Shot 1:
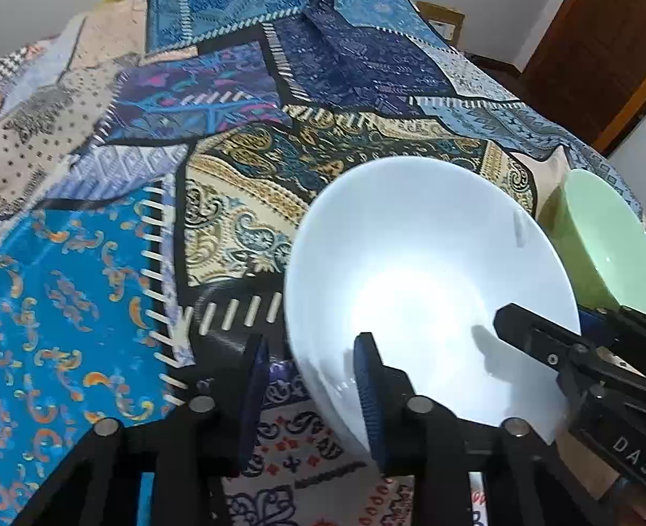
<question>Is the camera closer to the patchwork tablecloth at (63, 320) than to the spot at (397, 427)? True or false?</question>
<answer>false</answer>
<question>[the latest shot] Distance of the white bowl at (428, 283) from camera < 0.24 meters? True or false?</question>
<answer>true</answer>
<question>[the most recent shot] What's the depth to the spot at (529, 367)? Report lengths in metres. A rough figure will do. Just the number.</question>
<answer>0.13</answer>
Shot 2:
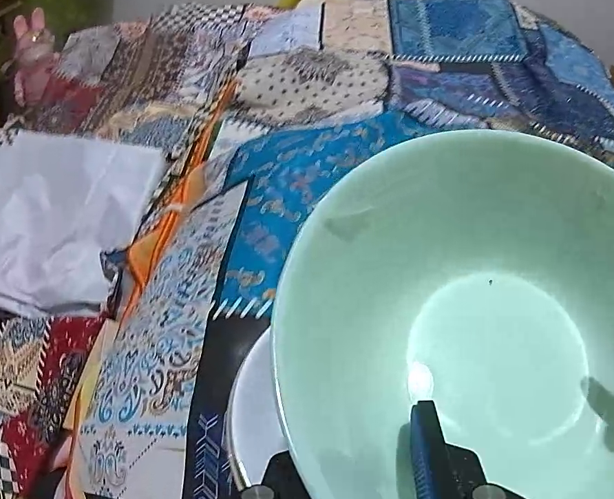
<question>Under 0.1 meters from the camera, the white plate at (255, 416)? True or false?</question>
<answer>false</answer>
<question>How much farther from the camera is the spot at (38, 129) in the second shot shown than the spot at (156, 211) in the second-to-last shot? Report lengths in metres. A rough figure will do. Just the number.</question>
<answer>0.56</answer>
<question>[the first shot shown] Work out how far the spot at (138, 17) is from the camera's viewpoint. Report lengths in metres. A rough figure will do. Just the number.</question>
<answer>0.35</answer>
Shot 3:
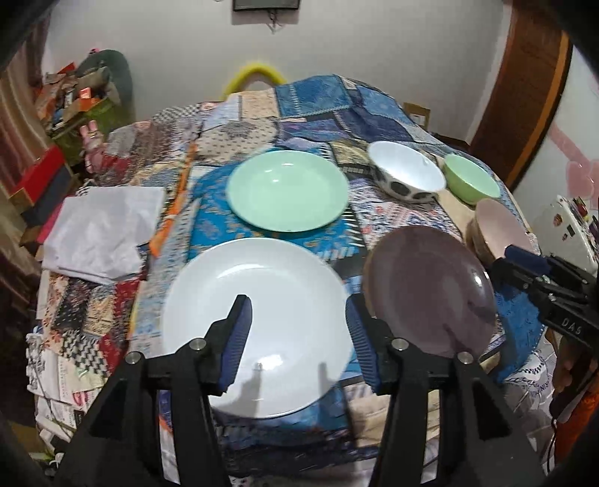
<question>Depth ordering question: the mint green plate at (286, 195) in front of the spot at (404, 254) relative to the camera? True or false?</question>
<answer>false</answer>
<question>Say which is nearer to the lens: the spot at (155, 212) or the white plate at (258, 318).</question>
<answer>white plate at (258, 318)</answer>
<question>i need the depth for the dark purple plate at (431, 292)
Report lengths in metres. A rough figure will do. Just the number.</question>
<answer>0.23</answer>
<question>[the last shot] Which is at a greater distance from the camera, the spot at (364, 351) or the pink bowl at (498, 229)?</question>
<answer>pink bowl at (498, 229)</answer>
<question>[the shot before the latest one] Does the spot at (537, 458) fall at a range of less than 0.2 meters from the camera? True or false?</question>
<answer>true</answer>
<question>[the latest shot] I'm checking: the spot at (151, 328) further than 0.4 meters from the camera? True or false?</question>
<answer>false</answer>
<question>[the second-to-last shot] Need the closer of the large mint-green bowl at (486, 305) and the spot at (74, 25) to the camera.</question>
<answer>large mint-green bowl at (486, 305)</answer>
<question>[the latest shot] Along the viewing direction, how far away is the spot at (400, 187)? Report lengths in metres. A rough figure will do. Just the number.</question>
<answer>0.30</answer>
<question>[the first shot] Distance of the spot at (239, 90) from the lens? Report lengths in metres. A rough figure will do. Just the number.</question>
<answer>0.23</answer>
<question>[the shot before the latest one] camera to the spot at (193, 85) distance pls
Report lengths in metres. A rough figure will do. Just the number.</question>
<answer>0.80</answer>
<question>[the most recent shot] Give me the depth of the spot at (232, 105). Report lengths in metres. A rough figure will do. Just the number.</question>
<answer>0.69</answer>
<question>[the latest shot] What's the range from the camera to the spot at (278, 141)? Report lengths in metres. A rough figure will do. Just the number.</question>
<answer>0.50</answer>
